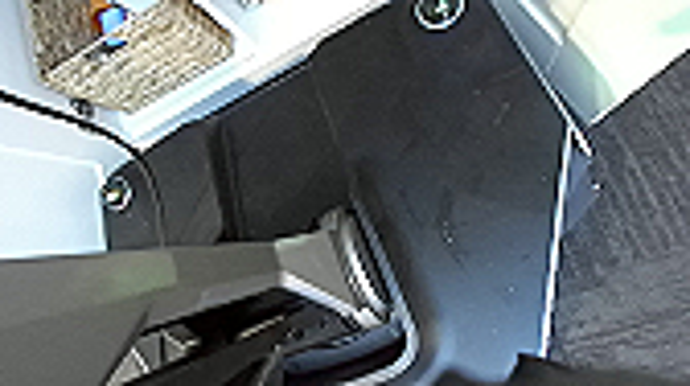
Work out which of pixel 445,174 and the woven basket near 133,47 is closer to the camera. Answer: pixel 445,174
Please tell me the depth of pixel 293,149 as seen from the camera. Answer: 51.4 centimeters
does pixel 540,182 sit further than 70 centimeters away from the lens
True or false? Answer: false
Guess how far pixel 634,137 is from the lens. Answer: 57.7 centimeters
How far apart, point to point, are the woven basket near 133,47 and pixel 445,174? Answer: 59.8 centimeters
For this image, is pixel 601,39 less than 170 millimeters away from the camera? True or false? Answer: false
